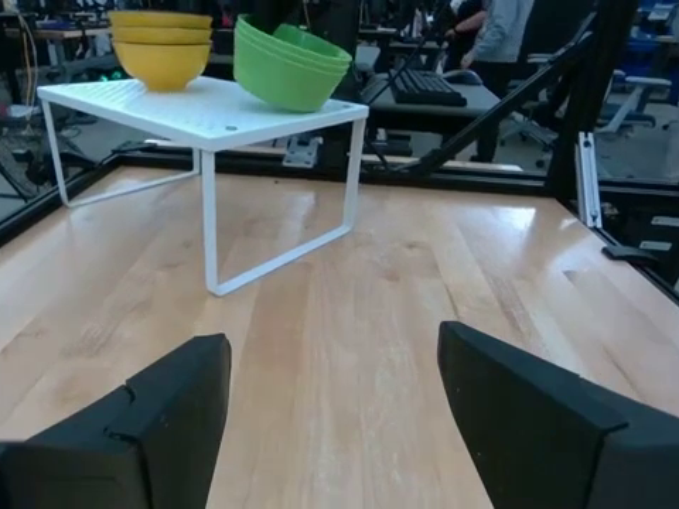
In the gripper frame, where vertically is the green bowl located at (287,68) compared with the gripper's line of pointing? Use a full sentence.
In the tool frame, the up-or-down offset from the tool line to the green bowl located at (287,68) is 7.7 cm up.

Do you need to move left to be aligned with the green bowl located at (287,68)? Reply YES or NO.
YES.

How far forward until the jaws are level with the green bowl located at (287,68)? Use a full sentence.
The axial distance from the jaws to the green bowl located at (287,68) is 36.9 cm.

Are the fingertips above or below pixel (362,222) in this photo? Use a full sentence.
In the photo, the fingertips are below pixel (362,222).

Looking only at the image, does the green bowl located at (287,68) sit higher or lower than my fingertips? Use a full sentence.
In the image, the green bowl located at (287,68) appears higher than the fingertips.

